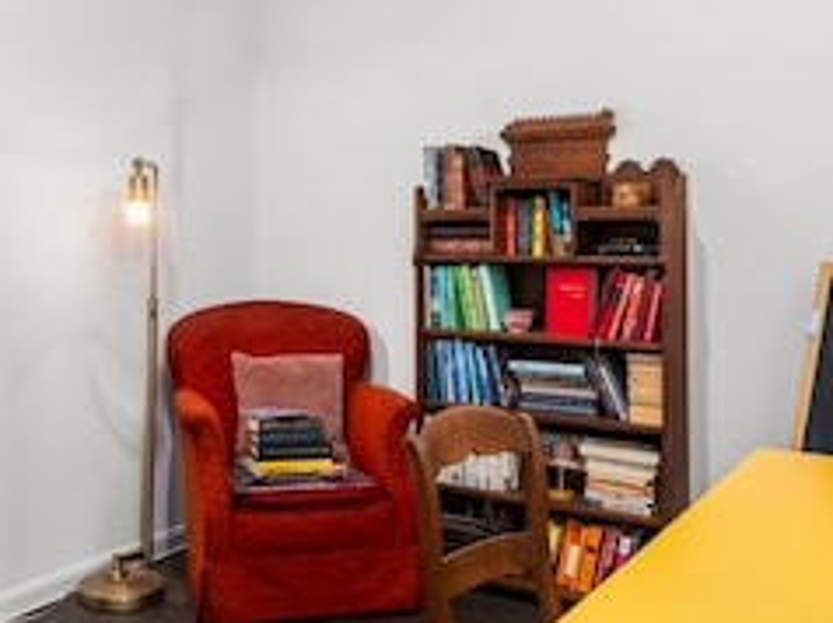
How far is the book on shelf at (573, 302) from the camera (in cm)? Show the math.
Edge pixels: (571, 266), (571, 338)
Real size ≈ 24.2 cm
Size in the image = 338 − 266 = 72 px
Focal length ≈ 1010 px
Depth = focal length × real size / size in the image = 1010 × 24.2 / 72 = 339.5 cm
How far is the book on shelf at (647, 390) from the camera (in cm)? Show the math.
Edge pixels: (643, 352), (646, 427)
Real size ≈ 24.0 cm
Size in the image = √((646 − 643)² + (427 − 352)²) = 75 px
Depth = focal length × real size / size in the image = 1010 × 24.0 / 75 = 323.2 cm
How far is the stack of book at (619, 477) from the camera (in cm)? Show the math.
Edge pixels: (580, 469), (660, 469)
Real size ≈ 25.7 cm
Size in the image = 660 − 580 = 80 px
Depth = focal length × real size / size in the image = 1010 × 25.7 / 80 = 324.5 cm
